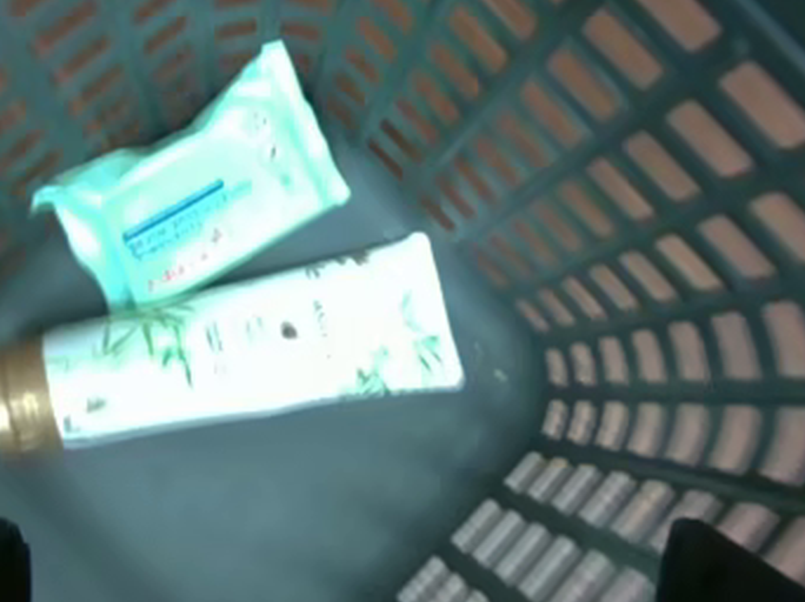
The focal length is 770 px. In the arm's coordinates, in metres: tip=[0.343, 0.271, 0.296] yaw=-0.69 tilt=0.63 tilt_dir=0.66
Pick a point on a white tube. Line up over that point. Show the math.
White tube: pixel (222, 344)
Spot straight below the gripper: (240, 451)
Gap right in the image ≈ -0.010 m
Gap up in the image ≈ 0.050 m
Image right, in the arm's axes = (cos(yaw), sin(yaw)) = (cos(-0.69), sin(-0.69)) = (0.771, -0.637)
Image up, in the arm's axes = (-sin(yaw), cos(yaw)) = (0.637, 0.771)
Move = gap right × image right + gap up × image up = -0.010 × (0.771, -0.637) + 0.050 × (0.637, 0.771) = (0.024, 0.045) m
Target = tip + move = (0.343, 0.271) + (0.024, 0.045) = (0.367, 0.316) m
Length of the move = √(0.024² + 0.045²) = 0.051 m
Lined up to begin with (within 0.02 m)? 0.051 ≥ 0.02, so no
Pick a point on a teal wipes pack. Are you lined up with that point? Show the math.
Teal wipes pack: pixel (191, 208)
Spot straight below the gripper: (240, 451)
Gap right in the image ≈ -0.026 m
Gap up in the image ≈ 0.111 m
Image right, in the arm's axes = (cos(yaw), sin(yaw)) = (cos(-0.69), sin(-0.69)) = (0.771, -0.637)
Image up, in the arm's axes = (-sin(yaw), cos(yaw)) = (0.637, 0.771)
Move = gap right × image right + gap up × image up = -0.026 × (0.771, -0.637) + 0.111 × (0.637, 0.771) = (0.051, 0.102) m
Target = tip + move = (0.343, 0.271) + (0.051, 0.102) = (0.394, 0.373) m
Length of the move = √(0.051² + 0.102²) = 0.114 m
Lined up (within 0.02 m)? 0.114 ≥ 0.02, so no
